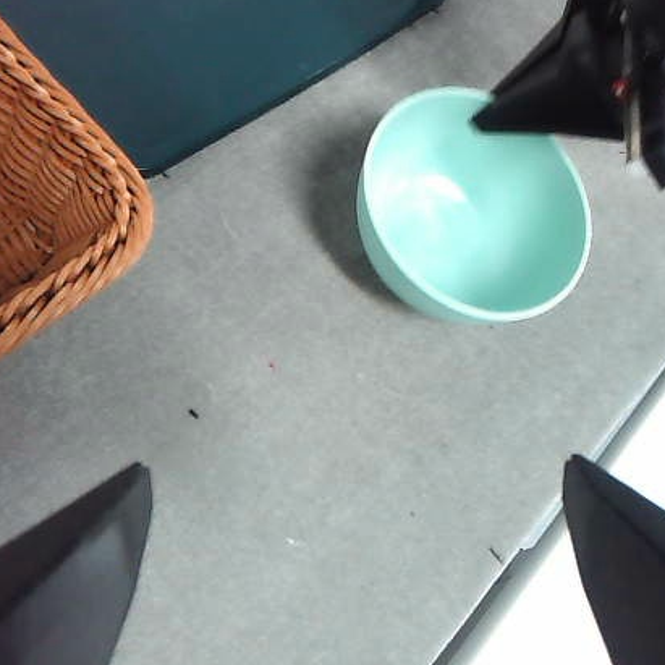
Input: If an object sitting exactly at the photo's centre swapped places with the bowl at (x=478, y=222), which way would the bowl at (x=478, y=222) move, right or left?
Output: left
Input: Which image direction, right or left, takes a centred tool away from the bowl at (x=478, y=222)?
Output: left
